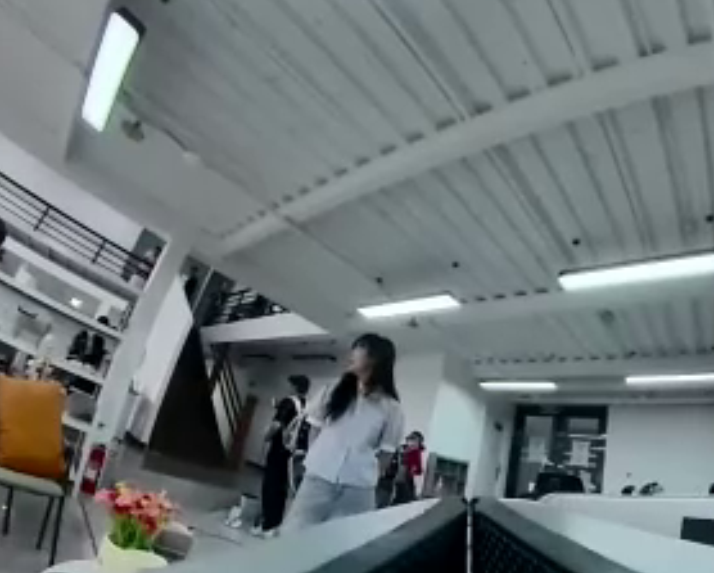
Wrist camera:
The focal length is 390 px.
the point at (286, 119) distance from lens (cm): 269
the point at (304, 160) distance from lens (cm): 303
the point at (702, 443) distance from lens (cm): 403
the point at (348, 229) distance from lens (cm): 374
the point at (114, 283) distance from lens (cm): 367
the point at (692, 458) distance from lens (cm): 405
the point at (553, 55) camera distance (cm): 163
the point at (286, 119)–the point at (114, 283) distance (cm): 235
